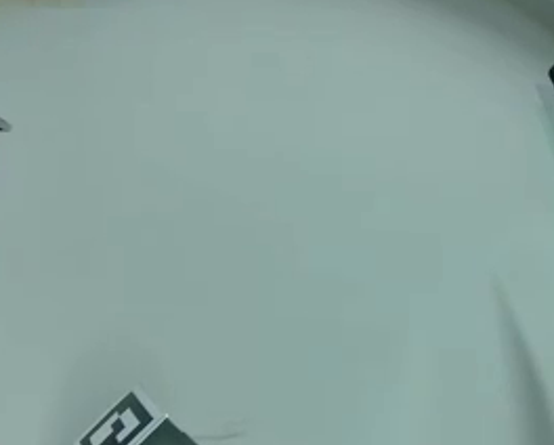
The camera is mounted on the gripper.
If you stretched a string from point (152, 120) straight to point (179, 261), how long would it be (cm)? A string stretched from point (152, 120) to point (179, 261) would measure 41.8 cm.
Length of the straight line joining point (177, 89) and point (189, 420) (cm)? Measured in 3D, the distance from point (177, 89) to point (189, 420) is 86.2 cm.
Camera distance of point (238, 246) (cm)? The camera is separated from point (238, 246) by 77.2 cm.
